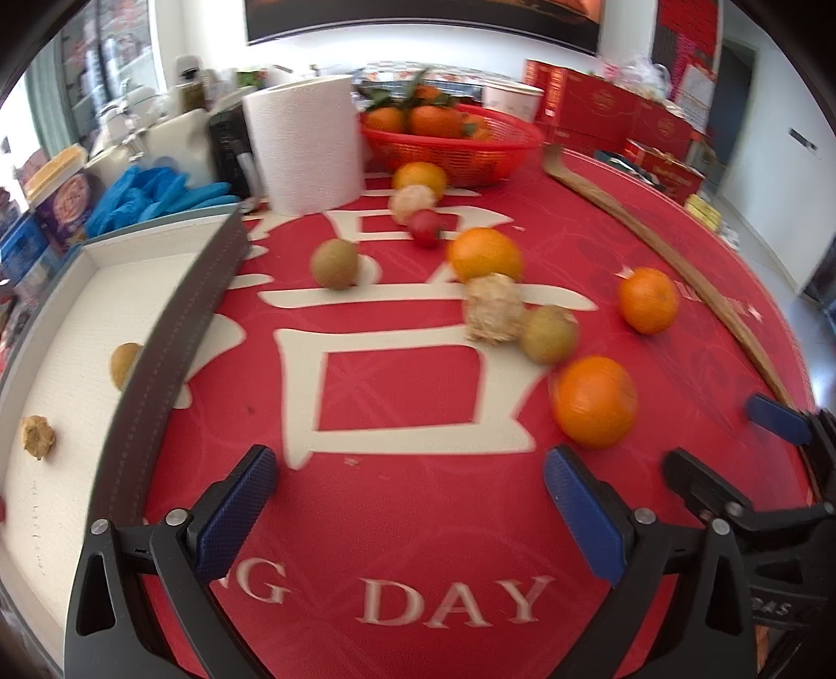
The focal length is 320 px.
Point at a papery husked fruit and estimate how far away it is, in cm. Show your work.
Location: (495, 308)
Endpoints: (463, 308), (525, 308)
Apparent span = 525 - 463 = 62 px
Physical span ~ 2.7 cm
Depth = focal length * physical span / apparent span = 320 * 2.7 / 62 = 13.9 cm
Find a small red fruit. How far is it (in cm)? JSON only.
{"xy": [423, 229], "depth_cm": 17.3}
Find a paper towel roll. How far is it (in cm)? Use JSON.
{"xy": [306, 143], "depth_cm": 16.9}
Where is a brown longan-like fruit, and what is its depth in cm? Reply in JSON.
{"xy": [547, 335], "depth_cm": 12.3}
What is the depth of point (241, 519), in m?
0.078
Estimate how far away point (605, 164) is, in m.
0.330
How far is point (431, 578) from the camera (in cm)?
9.0
